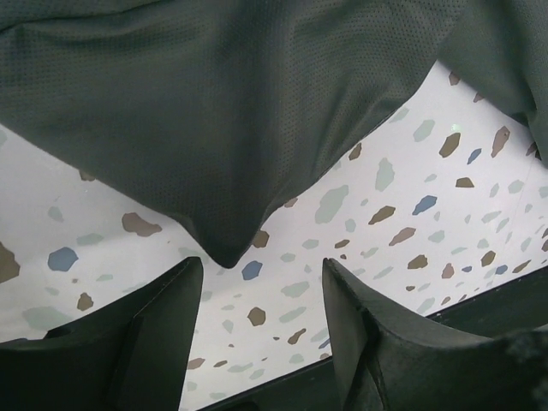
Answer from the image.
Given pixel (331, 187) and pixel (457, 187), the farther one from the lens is pixel (457, 187).
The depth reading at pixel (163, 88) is 0.126 metres.
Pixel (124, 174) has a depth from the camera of 0.128 metres.
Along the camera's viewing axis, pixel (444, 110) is 0.182 metres out.
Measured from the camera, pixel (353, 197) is 0.197 metres away.
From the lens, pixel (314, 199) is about 0.188 metres away.
